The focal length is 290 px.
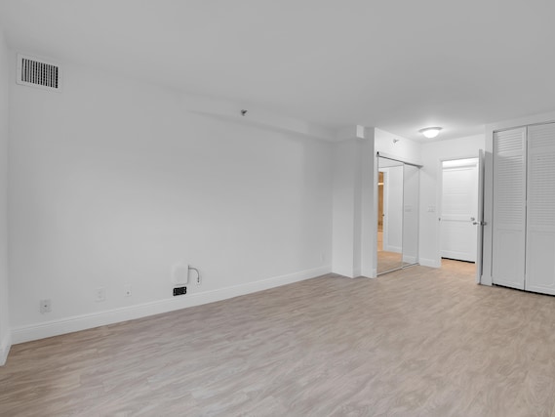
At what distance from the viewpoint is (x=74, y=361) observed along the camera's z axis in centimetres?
221

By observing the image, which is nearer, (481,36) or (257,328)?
(481,36)

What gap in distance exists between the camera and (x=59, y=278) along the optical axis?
2.63m

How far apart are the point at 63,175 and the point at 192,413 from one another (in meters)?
2.37

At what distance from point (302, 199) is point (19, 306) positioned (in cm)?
375

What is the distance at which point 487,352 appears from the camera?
2.58 metres

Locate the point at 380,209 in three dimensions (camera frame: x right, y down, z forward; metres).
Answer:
(2.12, 0.02, 6.04)

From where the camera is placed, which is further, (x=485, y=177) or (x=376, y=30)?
(x=485, y=177)

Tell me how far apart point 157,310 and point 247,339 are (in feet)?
3.97

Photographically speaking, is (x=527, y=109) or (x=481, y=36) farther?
(x=527, y=109)

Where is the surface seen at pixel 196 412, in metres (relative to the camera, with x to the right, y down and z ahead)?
(-0.50, 1.24, 1.73)

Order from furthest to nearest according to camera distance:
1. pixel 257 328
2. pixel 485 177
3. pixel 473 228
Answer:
1. pixel 473 228
2. pixel 485 177
3. pixel 257 328

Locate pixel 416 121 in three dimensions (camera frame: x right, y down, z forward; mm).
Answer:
(2137, -1347, 4564)

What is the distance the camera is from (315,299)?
388cm

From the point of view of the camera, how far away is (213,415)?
1.71 meters

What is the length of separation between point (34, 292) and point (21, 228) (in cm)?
59

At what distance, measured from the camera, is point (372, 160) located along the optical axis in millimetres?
4901

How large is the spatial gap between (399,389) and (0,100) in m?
3.66

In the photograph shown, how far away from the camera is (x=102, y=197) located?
286cm

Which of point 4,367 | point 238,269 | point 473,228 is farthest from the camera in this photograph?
point 473,228

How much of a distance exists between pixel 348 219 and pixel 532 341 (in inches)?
107

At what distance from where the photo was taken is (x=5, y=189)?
2.31m

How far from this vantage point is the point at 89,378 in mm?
2017
